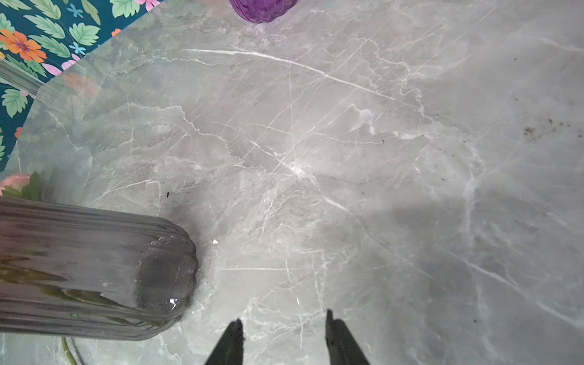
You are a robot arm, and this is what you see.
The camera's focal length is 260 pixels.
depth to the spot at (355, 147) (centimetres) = 22
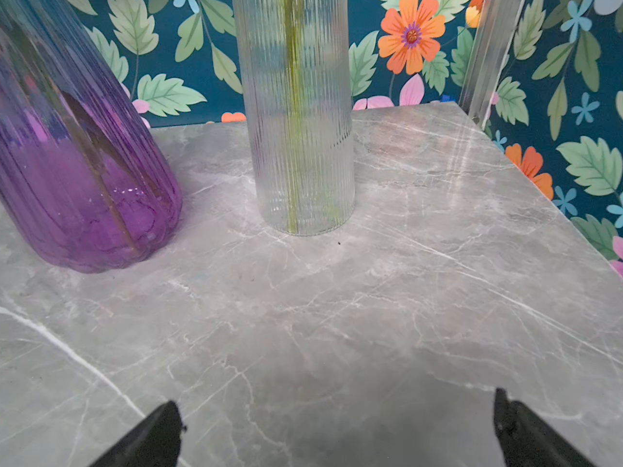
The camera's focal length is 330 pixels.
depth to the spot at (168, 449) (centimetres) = 9
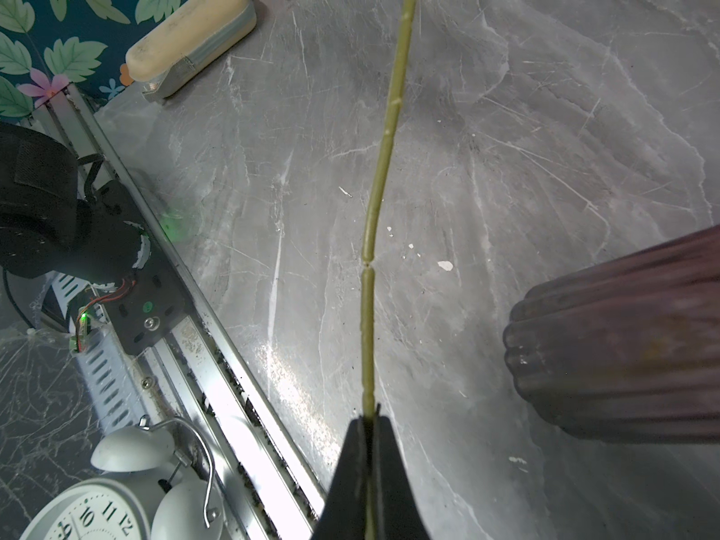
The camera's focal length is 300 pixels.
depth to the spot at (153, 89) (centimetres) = 38
